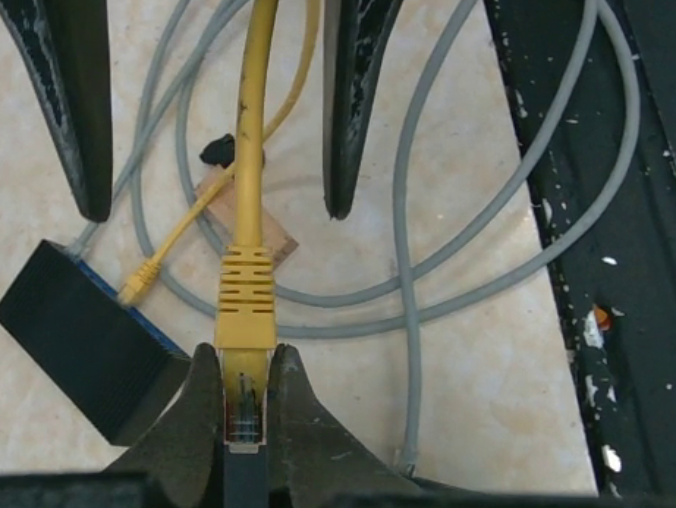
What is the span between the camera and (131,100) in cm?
45.4

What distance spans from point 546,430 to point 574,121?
0.530 feet

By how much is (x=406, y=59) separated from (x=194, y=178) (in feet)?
0.506

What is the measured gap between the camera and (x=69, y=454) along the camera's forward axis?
391mm

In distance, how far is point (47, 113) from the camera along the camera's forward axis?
0.122m

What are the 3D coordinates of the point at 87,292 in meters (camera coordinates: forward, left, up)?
(0.388, 0.161, -0.025)

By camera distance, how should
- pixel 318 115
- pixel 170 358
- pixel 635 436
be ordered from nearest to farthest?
1. pixel 635 436
2. pixel 170 358
3. pixel 318 115

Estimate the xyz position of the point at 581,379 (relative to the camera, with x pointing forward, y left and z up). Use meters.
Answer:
(0.323, -0.117, -0.061)

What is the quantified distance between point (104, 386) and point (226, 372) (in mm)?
274

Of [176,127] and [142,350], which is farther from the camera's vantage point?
[176,127]

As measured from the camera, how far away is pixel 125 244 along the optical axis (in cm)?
42.2

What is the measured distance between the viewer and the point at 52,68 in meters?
0.116

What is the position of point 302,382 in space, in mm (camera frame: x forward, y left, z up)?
(115, 7, -24)

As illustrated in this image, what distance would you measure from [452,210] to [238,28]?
0.203 m

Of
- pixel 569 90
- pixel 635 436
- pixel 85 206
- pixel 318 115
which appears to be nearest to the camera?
pixel 85 206

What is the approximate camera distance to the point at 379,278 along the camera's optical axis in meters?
0.365

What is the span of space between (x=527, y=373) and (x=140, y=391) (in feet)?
0.698

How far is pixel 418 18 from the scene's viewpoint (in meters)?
0.402

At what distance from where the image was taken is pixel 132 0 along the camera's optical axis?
48.1 centimetres

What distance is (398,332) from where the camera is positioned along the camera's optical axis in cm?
35.5

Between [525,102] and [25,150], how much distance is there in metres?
0.363

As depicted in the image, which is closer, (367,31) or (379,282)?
(367,31)

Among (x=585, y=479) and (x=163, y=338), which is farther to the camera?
(x=163, y=338)
